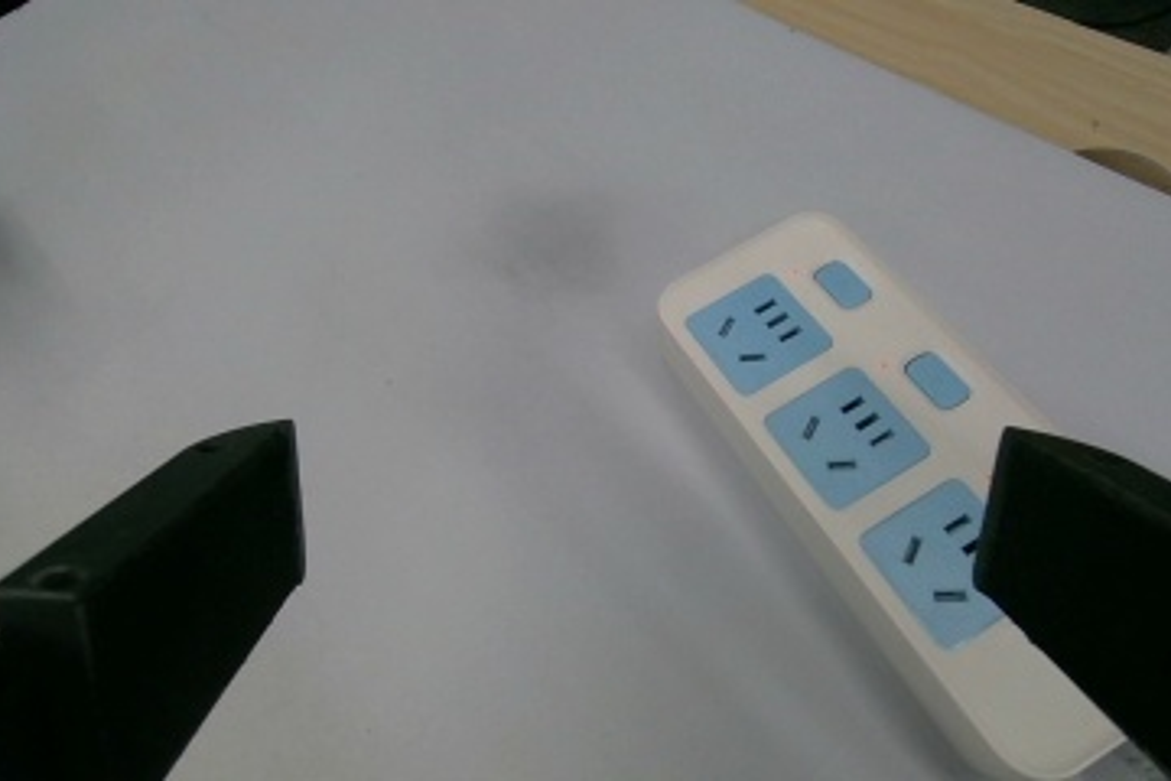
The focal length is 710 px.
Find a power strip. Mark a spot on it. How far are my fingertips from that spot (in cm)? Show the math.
Where the fingertips would meet: at (620, 431), depth ~ 11.2 cm
Power strip: at (857, 440), depth ~ 19.8 cm
Forward = object depth - fingertip depth = 19.8 - 11.2 = 8.6 cm
Right of the fingertips ~ 7.3 cm
Down from the fingertips ~ 0.8 cm
Straight-line distance = sqrt(forward**2 + right**2 + down**2) = sqrt(8.6**2 + 7.3**2 + 0.8**2) = 11.3 cm
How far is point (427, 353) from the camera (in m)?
0.271
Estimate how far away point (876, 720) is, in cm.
19.0
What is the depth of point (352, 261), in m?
0.300
